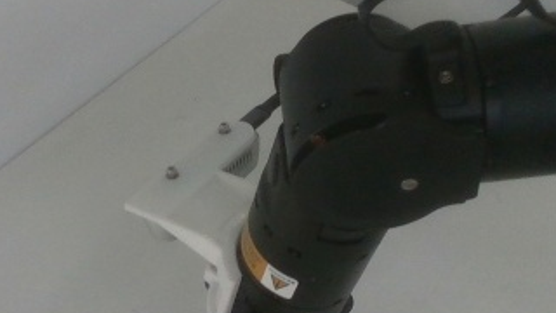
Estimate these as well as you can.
What is the distance between the camera and the point at (214,259) (centimeters)? Tell me briefly.
The estimated depth of the point at (214,259) from the camera is 35.6 centimeters.
What distance separates the point at (120,233) from the camera (centimeters)? Tell me briefly.
In camera coordinates, the point at (120,233) has a depth of 69.9 centimeters.
The point at (158,39) vs the point at (252,265): is the first one nearer the camera? Reply YES or NO.
NO.
Measure how far the point at (158,39) and the point at (214,259) are from each other. Give it in centimeters. Tell me briefly.
distance from the point at (158,39) to the point at (214,259) is roughly 52.8 centimeters
What's the camera's distance to the point at (13,167) (centimeters)? Tell me briefly.
The range from the camera to the point at (13,167) is 75.2 centimeters.
Depth reading at the point at (16,0) (centimeters)? Tell me briefly.
The point at (16,0) has a depth from the camera of 66.0 centimeters.
Please report the distance between the lens and the point at (127,181). Give it in centimeters. Tell me briefly.
The depth of the point at (127,181) is 74.0 centimeters.
